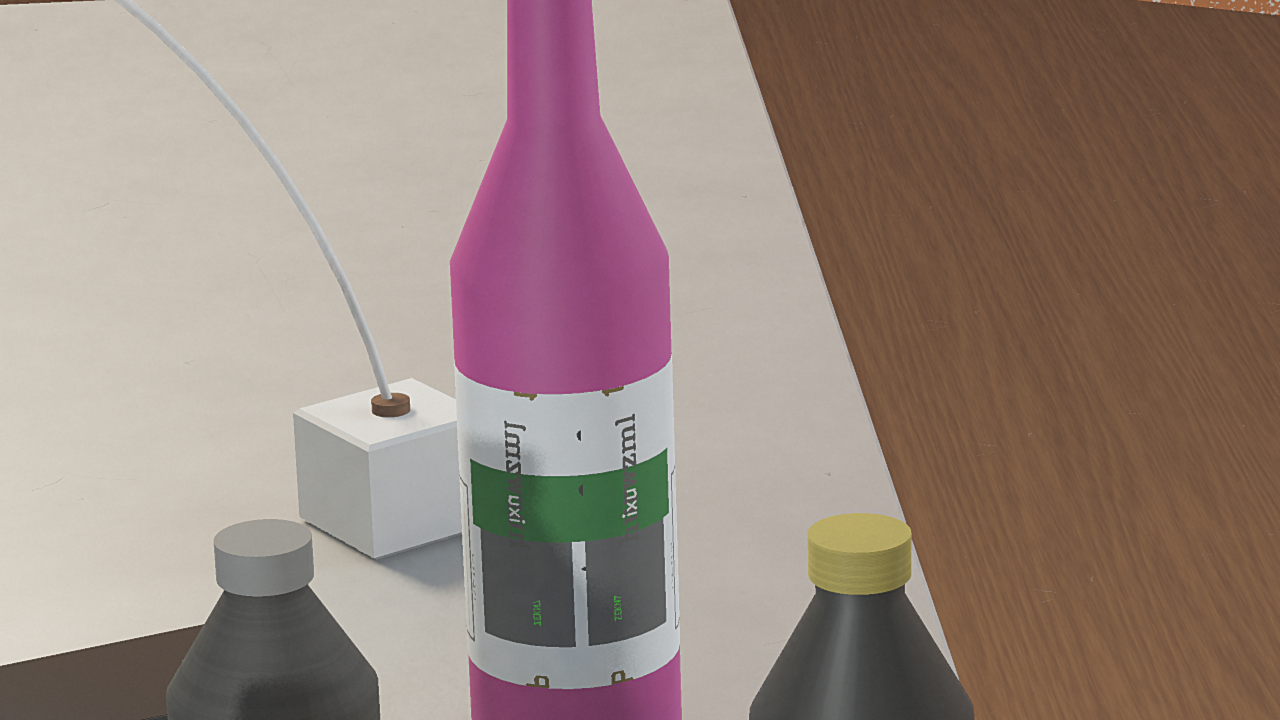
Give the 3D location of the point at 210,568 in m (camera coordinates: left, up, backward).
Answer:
(0.172, -0.084, -1.678)

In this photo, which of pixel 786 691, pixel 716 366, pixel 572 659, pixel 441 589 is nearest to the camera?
pixel 786 691

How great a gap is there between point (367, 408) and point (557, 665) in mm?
270

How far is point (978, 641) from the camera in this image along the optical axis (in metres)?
3.06

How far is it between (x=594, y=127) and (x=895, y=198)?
103.80 inches

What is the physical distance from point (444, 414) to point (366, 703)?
0.42 m

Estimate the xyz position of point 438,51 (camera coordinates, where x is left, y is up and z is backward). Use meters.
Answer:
(0.115, 0.176, -2.381)

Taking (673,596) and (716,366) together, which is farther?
(716,366)

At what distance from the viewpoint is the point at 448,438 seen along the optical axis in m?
1.68

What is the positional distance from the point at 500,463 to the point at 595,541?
0.140ft

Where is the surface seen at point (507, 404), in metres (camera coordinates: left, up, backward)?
(0.045, -0.015, -1.432)

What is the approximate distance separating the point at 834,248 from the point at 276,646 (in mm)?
2664

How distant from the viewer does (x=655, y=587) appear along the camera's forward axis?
146.6cm

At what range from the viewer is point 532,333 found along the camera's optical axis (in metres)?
1.42

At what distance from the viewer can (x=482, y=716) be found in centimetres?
148.8

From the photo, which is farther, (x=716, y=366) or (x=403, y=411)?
(x=716, y=366)

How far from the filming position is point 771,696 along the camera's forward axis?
121.6cm

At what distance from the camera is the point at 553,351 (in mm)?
1420

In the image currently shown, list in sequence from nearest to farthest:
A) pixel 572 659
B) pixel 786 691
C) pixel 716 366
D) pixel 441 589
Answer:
pixel 786 691 < pixel 572 659 < pixel 441 589 < pixel 716 366

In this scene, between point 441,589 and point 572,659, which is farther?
point 441,589

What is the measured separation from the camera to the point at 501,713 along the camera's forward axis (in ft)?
4.85

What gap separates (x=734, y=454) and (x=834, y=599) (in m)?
0.58

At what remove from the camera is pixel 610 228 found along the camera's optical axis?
1.42 metres
